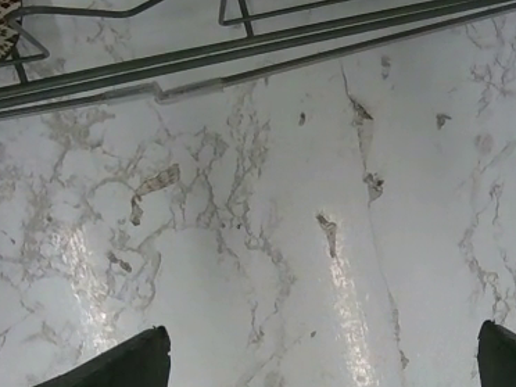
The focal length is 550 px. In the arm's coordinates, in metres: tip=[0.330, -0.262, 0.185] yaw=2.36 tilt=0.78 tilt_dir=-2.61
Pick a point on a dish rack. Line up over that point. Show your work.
Dish rack: at (322, 22)
Going straight down, the gripper lands at: (254, 266)
Offset right in the image ~ 0.039 m
Offset up in the image ~ 0.135 m
Image right, in the arm's axes = (cos(yaw), sin(yaw)) = (cos(2.36), sin(2.36)) = (-0.710, 0.704)
Image up, in the arm's axes = (-sin(yaw), cos(yaw)) = (-0.704, -0.710)
Move = offset right * image right + offset up * image up = 0.039 * (-0.710, 0.704) + 0.135 * (-0.704, -0.710) = (-0.123, -0.068) m
Goal = tip + move = (0.330, -0.262) + (-0.123, -0.068) = (0.207, -0.330) m
Distance to move = sqrt((-0.123)**2 + (-0.068)**2) = 0.141 m
Lined up before the move (within 0.02 m)? 0.141 >= 0.02, so no
